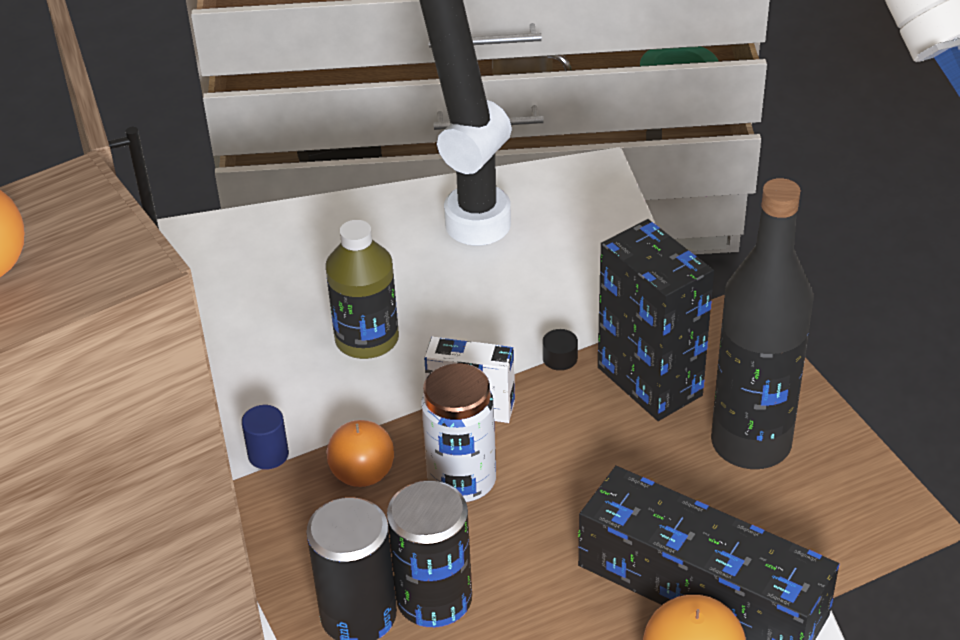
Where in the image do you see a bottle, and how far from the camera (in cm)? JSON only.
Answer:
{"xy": [362, 294], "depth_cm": 160.3}

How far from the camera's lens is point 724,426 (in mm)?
1522

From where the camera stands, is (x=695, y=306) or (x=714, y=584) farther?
(x=695, y=306)

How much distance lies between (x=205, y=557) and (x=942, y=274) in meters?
1.747

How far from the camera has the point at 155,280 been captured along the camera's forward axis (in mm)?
1113

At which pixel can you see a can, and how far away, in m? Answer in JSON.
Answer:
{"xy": [352, 569], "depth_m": 1.335}

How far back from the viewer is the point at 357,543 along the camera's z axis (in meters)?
1.334

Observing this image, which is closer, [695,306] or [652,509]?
[652,509]

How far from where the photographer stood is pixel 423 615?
1405 millimetres

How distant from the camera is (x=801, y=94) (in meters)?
3.098

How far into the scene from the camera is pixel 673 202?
2546 millimetres

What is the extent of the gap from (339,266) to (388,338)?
0.102 metres

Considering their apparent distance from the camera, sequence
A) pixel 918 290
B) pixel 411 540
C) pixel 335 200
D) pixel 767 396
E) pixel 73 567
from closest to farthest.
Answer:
pixel 73 567 < pixel 411 540 < pixel 767 396 < pixel 335 200 < pixel 918 290

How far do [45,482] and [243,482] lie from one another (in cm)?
40.3

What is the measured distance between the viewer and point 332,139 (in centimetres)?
238.1

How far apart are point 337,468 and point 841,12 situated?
6.918ft

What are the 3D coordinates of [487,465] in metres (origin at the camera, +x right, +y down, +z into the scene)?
(0.007, 0.131, 1.497)

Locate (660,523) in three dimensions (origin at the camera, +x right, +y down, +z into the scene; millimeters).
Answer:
(152, 172, 1403)

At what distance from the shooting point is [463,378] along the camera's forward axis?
1461mm
